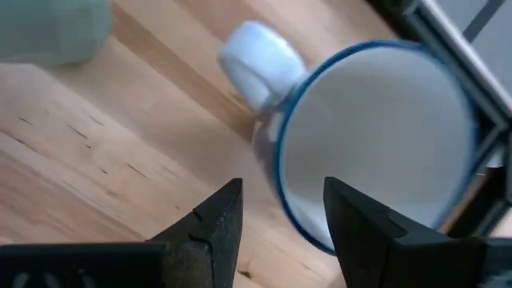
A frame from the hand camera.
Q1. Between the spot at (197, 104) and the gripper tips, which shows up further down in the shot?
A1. The gripper tips.

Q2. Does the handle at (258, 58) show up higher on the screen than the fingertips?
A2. Yes.

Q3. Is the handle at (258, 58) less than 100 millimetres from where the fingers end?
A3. Yes.

